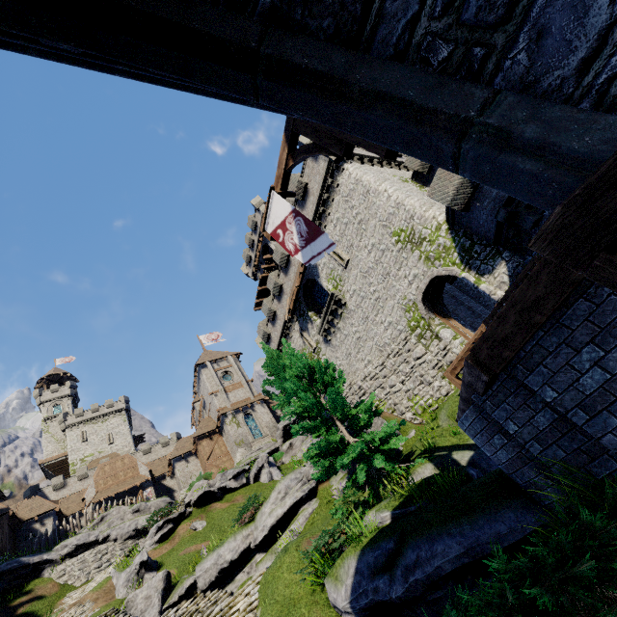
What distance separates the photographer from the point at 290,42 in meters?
2.21

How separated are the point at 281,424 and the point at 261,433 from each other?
5.26m

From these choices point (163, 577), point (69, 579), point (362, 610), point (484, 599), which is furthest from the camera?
point (69, 579)

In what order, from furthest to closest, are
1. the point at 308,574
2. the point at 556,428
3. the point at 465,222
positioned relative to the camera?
the point at 465,222, the point at 308,574, the point at 556,428

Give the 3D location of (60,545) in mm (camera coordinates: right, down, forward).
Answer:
(-19727, 18808, 24516)

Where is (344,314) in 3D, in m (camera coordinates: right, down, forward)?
(2.64, 0.46, 22.50)

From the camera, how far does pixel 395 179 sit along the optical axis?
1958 cm

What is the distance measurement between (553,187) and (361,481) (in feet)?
33.4

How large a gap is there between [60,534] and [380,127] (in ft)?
130

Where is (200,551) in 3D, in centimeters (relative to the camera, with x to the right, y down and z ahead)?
(-667, 1498, 1898)

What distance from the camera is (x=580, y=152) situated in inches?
57.8

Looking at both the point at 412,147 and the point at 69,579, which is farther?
the point at 69,579

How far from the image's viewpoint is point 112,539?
25.8 metres

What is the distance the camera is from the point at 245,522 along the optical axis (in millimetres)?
16062

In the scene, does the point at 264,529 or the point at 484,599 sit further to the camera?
the point at 264,529

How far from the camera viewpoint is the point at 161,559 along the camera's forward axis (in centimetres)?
1941

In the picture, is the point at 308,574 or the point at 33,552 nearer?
the point at 308,574

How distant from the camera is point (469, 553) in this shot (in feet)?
17.7

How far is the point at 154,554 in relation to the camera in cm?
2020

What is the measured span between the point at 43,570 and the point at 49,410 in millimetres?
50658

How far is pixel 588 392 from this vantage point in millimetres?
3664

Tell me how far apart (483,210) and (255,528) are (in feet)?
59.0

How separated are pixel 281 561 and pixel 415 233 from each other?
1580 centimetres
